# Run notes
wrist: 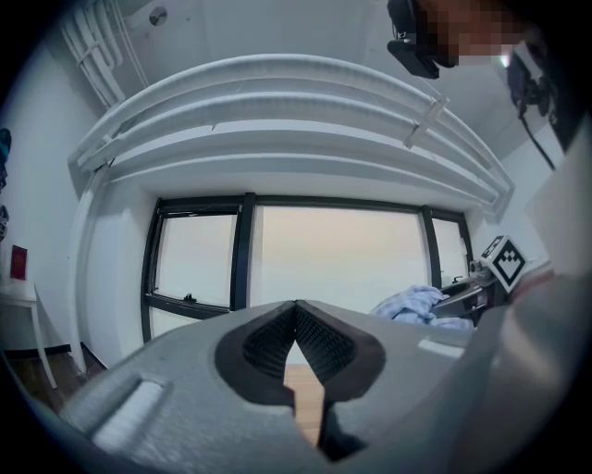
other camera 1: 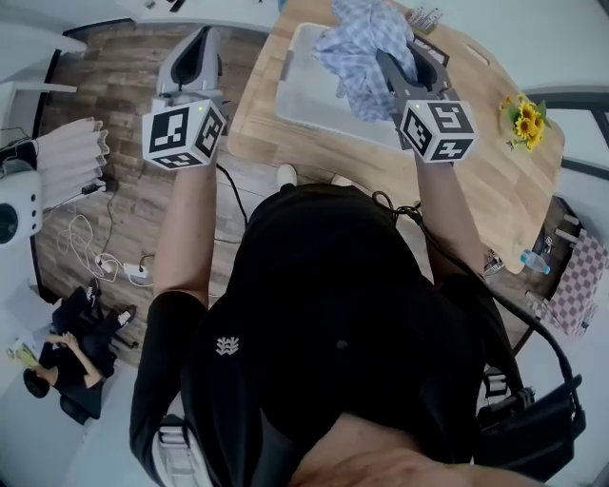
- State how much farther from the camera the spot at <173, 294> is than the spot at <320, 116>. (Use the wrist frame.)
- That's about 25.9 centimeters.
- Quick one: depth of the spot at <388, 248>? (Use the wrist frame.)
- Maybe 107.2 centimeters.
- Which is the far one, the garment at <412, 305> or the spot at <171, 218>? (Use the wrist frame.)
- The spot at <171, 218> sits farther back.
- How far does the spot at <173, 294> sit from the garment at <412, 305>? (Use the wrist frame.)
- Roughly 141.1 centimeters in a straight line.
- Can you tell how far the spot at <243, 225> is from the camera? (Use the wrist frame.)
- 94.6 centimeters.
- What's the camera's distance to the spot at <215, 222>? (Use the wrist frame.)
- I'd estimate 101.4 centimeters.
